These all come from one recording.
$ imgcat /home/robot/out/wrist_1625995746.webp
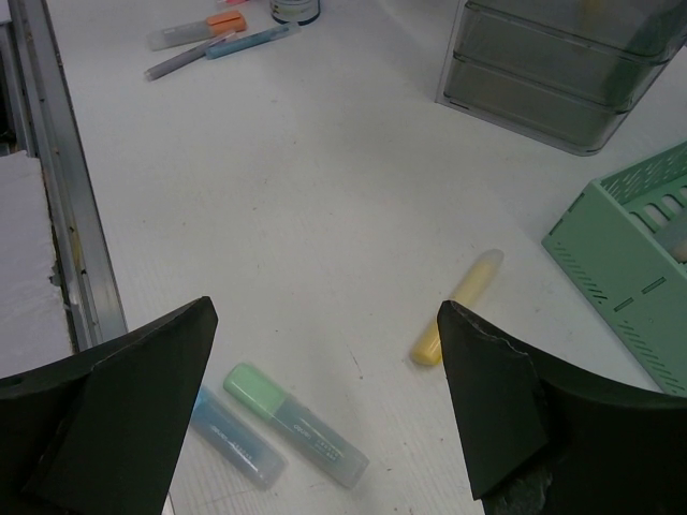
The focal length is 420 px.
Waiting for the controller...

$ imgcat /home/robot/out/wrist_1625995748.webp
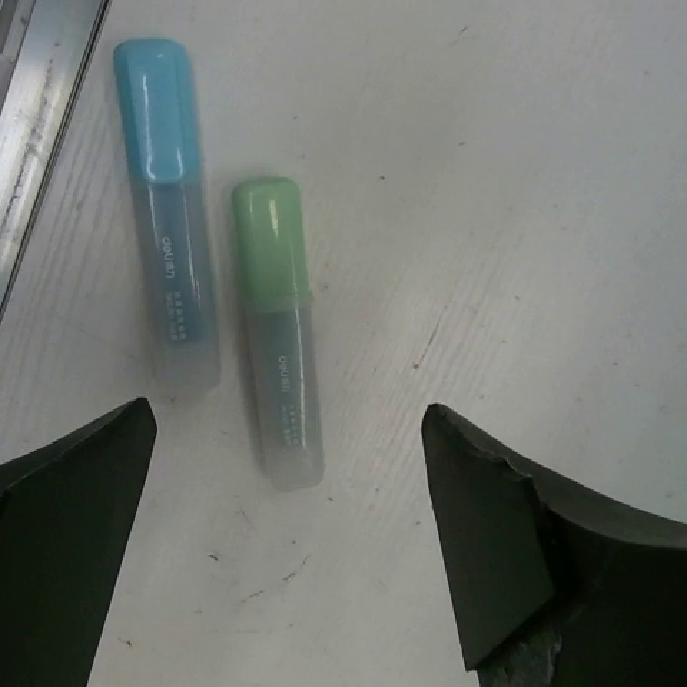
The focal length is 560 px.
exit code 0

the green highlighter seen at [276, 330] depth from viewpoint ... 206 mm
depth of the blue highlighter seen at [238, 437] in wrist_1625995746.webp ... 295 mm
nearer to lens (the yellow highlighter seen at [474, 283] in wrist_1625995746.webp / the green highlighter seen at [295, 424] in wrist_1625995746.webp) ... The green highlighter
